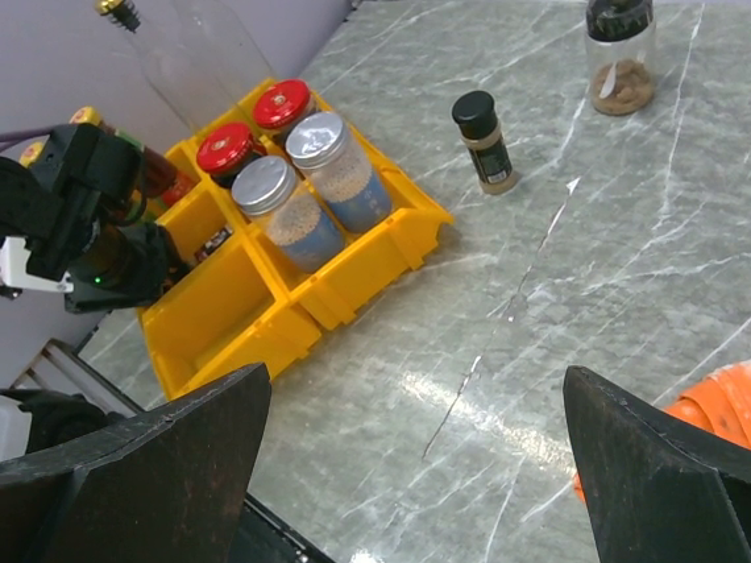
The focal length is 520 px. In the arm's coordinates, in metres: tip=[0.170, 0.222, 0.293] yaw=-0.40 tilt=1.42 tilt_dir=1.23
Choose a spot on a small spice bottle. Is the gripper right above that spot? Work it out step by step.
Small spice bottle: at (472, 112)
Spot straight below the gripper: (567, 526)
Offset right in the picture ~ -0.027 m
Offset up in the picture ~ 0.340 m
Picture right, in the arm's axes = (cos(yaw), sin(yaw)) = (cos(-0.40), sin(-0.40)) = (0.921, -0.389)
Picture up, in the arm's axes = (-sin(yaw), cos(yaw)) = (0.389, 0.921)
Move = offset right * picture right + offset up * picture up = -0.027 * (0.921, -0.389) + 0.340 * (0.389, 0.921) = (0.107, 0.324) m
New position = tip + move = (0.170, 0.222) + (0.107, 0.324) = (0.277, 0.546) m
Length of the move = sqrt(0.107**2 + 0.324**2) = 0.341 m
Lined up (within 0.02 m)? 0.341 >= 0.02, so no
